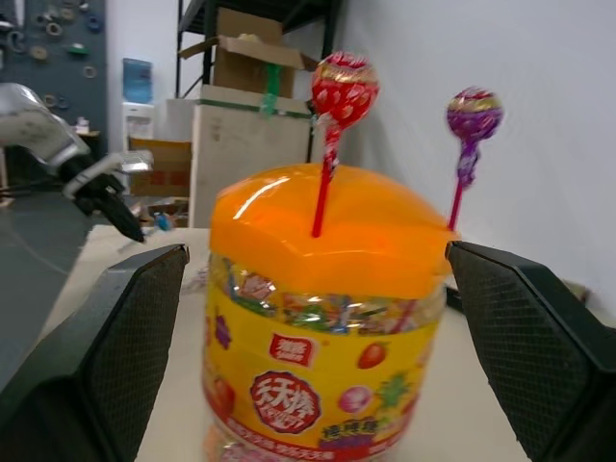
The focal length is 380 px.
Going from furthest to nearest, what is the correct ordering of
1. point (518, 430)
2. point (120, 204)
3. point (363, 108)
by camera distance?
point (120, 204) > point (363, 108) > point (518, 430)

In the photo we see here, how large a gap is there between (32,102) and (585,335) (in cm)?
55.8

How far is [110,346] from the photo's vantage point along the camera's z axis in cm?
6.1

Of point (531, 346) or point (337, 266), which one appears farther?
point (337, 266)

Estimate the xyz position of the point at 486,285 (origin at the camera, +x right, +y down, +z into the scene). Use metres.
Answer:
(0.041, 0.013, 0.083)

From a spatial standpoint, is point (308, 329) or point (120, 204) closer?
point (308, 329)

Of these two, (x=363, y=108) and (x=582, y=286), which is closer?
(x=363, y=108)

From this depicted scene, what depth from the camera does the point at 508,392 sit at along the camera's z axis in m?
0.074

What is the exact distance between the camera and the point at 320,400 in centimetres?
17.8

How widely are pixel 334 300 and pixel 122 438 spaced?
112mm

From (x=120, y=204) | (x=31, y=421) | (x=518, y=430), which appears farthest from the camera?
(x=120, y=204)

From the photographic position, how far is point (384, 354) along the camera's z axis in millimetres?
176

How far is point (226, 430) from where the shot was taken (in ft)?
0.669

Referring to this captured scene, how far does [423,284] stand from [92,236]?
0.605 metres

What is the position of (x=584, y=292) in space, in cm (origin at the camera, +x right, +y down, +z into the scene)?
(45.0, 10.2, 59.3)

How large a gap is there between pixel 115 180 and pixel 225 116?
66.1 centimetres

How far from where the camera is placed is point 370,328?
6.74 inches

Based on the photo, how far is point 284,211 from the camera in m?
0.177

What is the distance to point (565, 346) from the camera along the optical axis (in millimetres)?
60

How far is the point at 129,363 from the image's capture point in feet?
0.221

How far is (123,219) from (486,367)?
0.504 metres

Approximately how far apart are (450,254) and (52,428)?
0.093m

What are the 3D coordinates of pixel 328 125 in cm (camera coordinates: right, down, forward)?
(1.1, -4.2, 15.3)
